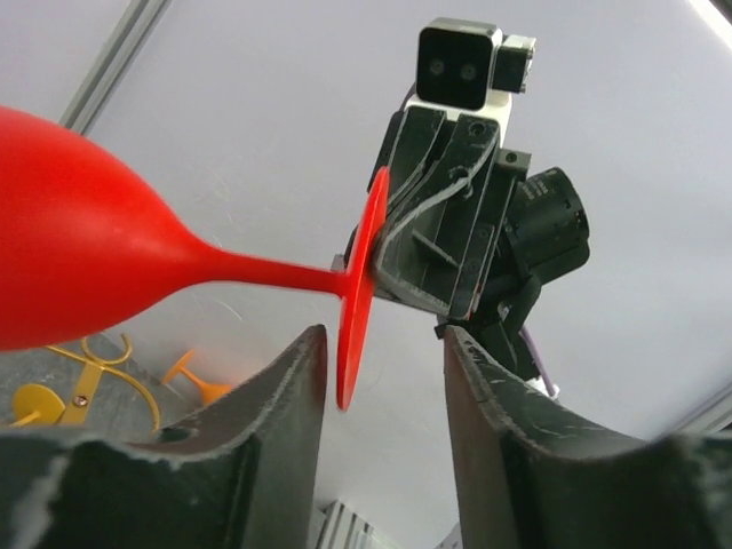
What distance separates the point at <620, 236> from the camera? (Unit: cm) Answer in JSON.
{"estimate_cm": 69.1}

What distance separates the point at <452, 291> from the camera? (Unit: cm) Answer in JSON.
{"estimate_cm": 23.9}

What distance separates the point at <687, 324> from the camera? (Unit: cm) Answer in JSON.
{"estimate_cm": 70.9}

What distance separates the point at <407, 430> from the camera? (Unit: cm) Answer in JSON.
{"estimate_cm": 84.9}

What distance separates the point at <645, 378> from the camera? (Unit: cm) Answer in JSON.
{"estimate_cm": 74.5}

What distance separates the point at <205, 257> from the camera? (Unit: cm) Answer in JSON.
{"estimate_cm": 15.3}

